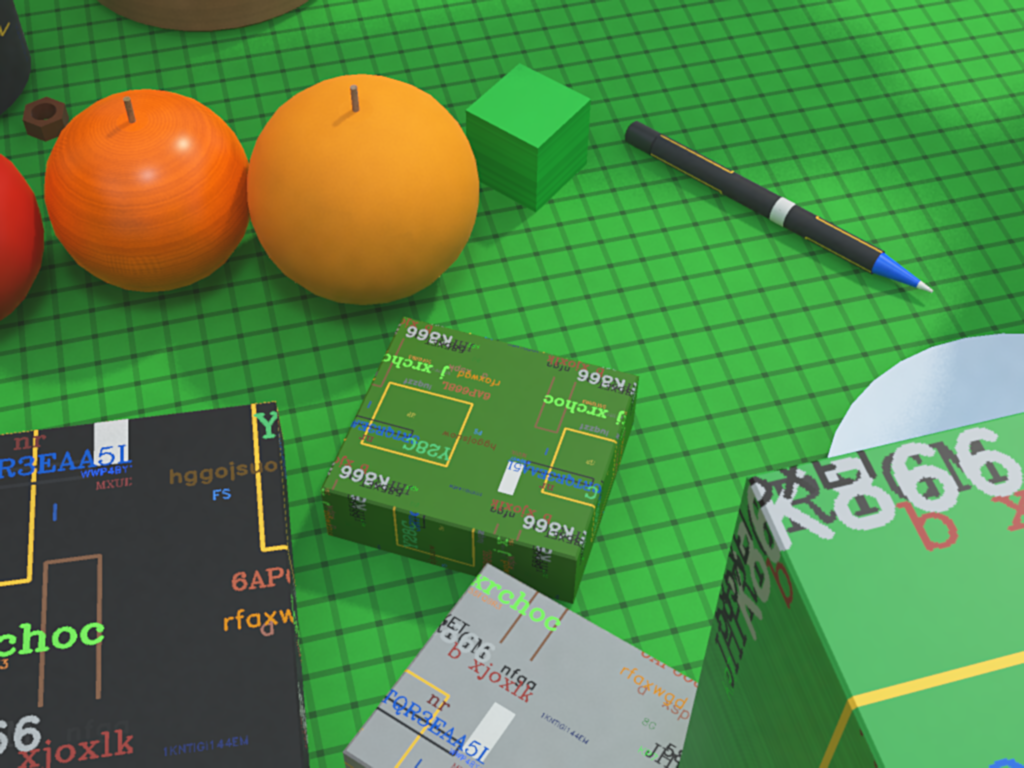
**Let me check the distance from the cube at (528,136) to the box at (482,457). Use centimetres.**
14.6 cm.

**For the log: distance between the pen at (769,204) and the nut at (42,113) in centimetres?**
30.2 cm.

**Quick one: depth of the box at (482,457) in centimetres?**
48.3 cm.

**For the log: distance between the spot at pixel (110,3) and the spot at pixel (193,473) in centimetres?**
27.2 cm.

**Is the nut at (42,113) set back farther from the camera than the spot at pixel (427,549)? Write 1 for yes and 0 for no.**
1

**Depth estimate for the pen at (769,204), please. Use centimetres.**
58.3 cm.

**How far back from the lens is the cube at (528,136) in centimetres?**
56.8 cm.

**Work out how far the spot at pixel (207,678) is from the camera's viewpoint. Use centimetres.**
43.9 cm.

